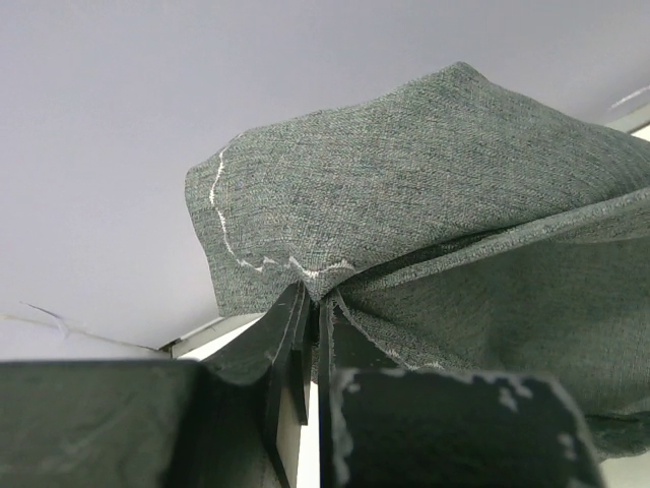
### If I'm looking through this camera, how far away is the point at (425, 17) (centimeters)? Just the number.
26.9

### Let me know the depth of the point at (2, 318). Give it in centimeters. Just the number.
41.2

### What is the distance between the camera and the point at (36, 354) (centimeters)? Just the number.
42.5

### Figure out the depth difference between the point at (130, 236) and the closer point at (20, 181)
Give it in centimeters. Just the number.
7.6

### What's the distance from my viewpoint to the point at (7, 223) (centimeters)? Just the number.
32.2

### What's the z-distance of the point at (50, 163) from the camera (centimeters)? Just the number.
28.9

